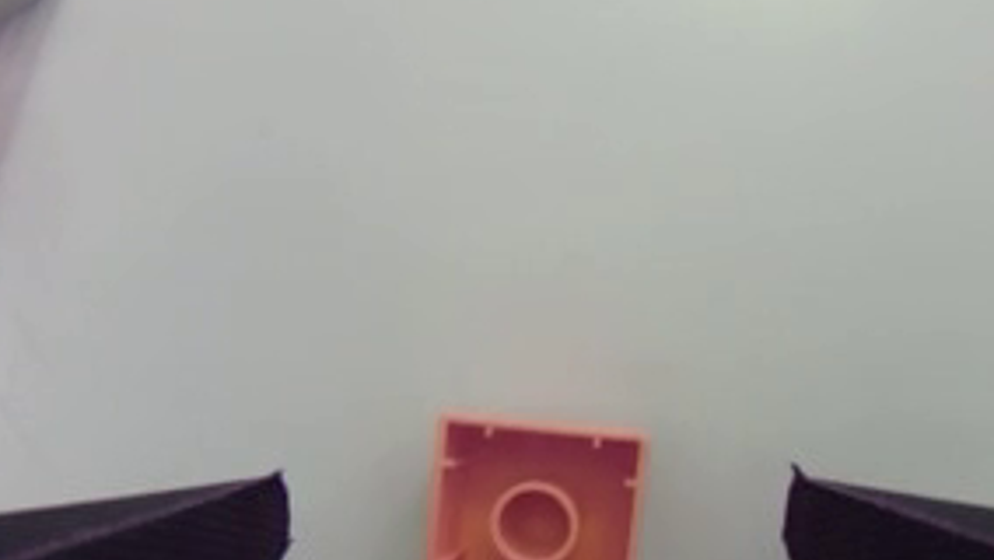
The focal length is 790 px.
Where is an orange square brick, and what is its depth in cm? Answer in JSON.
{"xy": [533, 519], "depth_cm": 12.0}
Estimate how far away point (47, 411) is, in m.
0.15
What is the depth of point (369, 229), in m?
0.15
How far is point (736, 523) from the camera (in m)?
0.13
